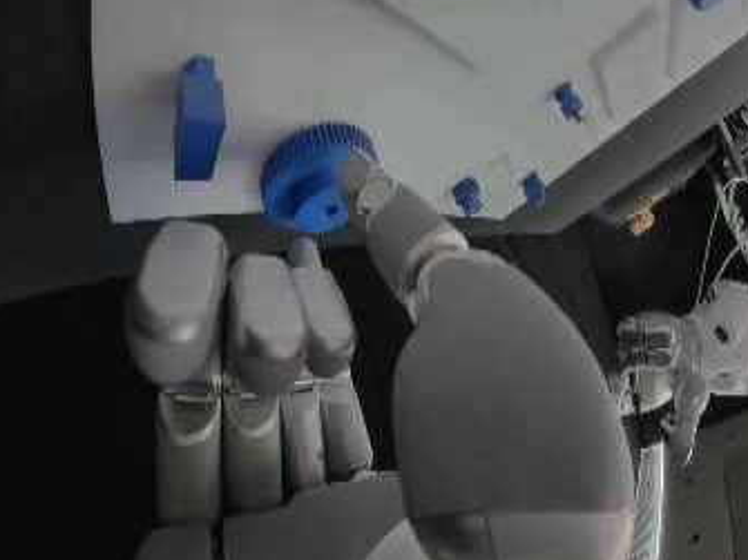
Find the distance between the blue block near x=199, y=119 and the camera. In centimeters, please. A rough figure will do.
Approximately 7 cm.
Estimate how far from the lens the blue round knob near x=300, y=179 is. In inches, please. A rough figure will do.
Approximately 5 in.
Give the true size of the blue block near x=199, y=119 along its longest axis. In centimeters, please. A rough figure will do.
Approximately 3 cm.
